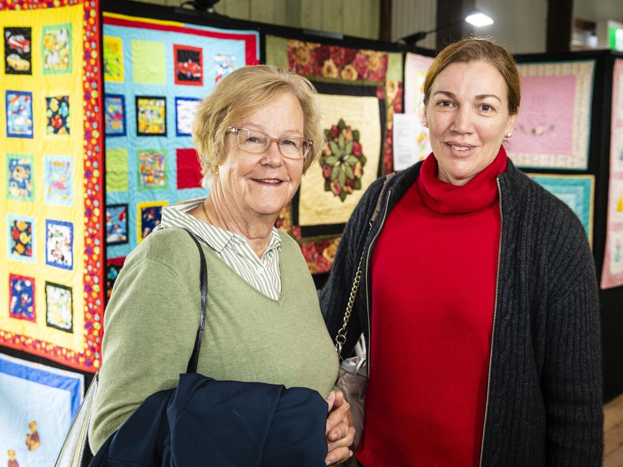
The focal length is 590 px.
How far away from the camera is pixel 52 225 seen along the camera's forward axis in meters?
2.35

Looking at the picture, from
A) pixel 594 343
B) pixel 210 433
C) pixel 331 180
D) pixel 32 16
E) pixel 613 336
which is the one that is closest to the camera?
pixel 210 433

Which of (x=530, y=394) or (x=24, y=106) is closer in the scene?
(x=530, y=394)

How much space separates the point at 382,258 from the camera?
65.7 inches

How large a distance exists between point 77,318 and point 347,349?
1156 mm

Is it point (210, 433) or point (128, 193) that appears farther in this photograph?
point (128, 193)

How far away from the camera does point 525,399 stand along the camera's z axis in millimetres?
1438

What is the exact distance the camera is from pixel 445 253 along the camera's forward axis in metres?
1.56

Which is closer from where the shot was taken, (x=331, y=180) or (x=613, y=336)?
(x=331, y=180)

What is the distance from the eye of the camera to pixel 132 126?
2.48 meters

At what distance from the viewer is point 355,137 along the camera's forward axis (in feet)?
11.8

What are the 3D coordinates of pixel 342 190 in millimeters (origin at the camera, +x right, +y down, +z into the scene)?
(191, -265, 3578)

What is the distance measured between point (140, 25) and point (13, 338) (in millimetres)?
1437

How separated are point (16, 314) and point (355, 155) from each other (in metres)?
2.06

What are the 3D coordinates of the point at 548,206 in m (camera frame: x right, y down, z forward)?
(0.58, -0.07, 1.45)

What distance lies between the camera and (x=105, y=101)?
2357 millimetres

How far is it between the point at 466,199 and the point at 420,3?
4348 millimetres

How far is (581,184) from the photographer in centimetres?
384

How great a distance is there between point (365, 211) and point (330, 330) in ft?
1.27

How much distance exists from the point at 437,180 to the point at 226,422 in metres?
0.97

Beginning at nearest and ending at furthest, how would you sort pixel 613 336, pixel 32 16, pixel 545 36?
pixel 32 16 → pixel 613 336 → pixel 545 36

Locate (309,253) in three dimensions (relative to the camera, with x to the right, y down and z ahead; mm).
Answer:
(-9, 118, 3398)

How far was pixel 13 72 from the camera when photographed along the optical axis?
7.70ft
